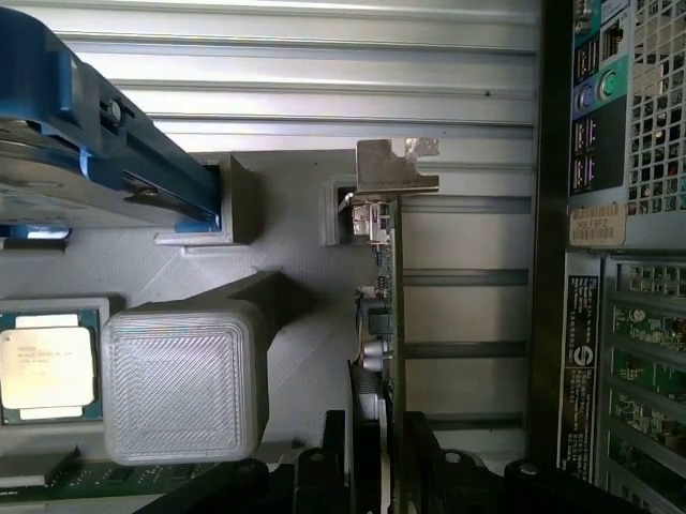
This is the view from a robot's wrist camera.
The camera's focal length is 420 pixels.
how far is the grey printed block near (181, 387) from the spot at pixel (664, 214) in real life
Estimated: 16.5 centimeters.
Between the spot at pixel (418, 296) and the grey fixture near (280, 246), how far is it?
roughly 7.6 centimeters
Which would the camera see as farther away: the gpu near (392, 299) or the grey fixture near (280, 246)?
Looks like the grey fixture.
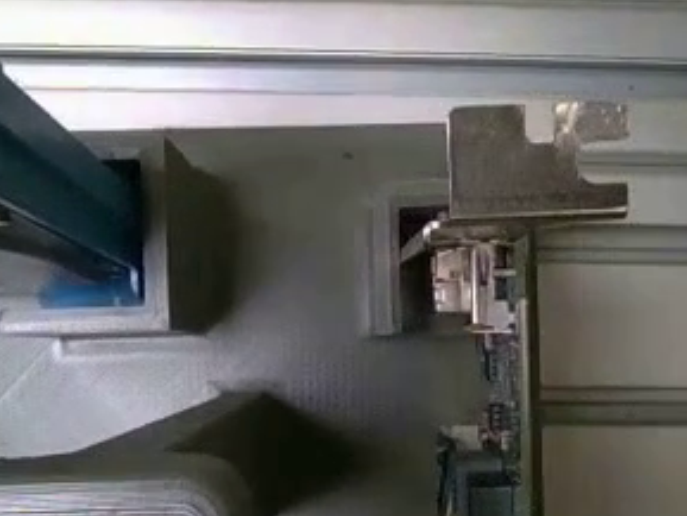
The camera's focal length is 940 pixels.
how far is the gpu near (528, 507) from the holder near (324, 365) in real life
Estimated: 8.7 centimeters.
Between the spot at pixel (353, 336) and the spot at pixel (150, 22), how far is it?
roughly 8.7 centimeters
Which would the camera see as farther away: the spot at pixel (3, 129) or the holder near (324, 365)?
Looks like the holder near (324, 365).
